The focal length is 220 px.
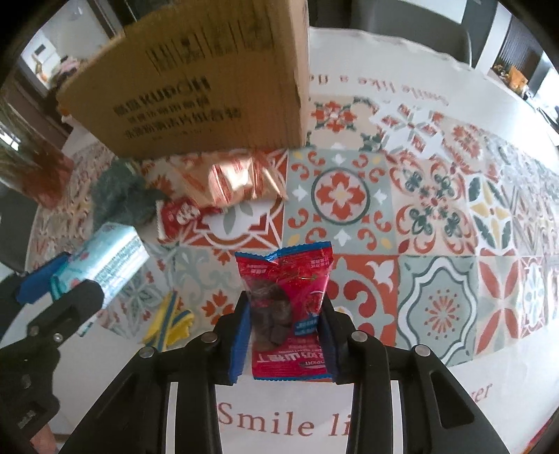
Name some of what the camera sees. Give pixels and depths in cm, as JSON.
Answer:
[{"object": "gold-wrapped snack", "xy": [231, 182], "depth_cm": 14.7}, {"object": "small red packet", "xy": [178, 218], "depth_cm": 16.8}, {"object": "red snack packet", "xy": [287, 307], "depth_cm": 10.3}]

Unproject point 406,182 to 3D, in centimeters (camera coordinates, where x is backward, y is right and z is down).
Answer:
(-17.1, 11.4, -5.4)

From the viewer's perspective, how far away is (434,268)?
0.483 feet

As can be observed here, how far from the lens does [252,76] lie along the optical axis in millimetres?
108

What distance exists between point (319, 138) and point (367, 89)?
0.400 ft

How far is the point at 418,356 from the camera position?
0.06 meters

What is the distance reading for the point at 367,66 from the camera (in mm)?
230

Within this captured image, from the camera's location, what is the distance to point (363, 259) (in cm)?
15.7

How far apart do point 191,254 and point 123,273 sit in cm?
7.7

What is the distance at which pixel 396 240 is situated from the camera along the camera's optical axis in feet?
0.52

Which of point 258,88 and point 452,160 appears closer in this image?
point 258,88

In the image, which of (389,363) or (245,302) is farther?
(245,302)

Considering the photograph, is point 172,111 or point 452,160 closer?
point 172,111

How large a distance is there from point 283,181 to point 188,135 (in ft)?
0.34

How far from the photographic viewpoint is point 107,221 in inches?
6.02

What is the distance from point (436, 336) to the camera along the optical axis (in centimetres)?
13.2

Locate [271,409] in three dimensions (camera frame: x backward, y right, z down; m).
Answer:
(-0.132, -0.009, 0.134)

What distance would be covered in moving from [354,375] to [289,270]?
0.06m
